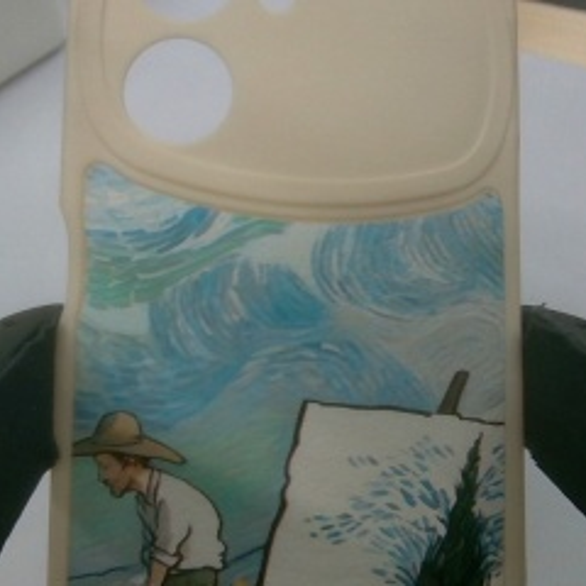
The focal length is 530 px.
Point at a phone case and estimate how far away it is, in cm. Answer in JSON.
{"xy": [289, 421], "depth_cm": 7.3}
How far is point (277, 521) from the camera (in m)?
0.07
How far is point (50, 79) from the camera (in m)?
0.33
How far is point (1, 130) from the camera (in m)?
0.30
